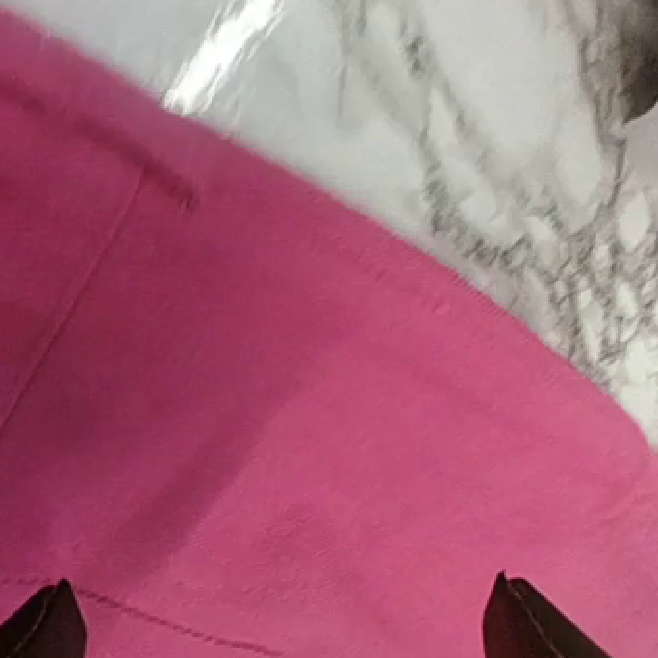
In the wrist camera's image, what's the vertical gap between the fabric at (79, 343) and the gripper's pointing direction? 0.024 m up
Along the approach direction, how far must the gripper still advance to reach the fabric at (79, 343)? 0.047 m
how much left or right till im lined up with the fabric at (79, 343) 0.041 m left
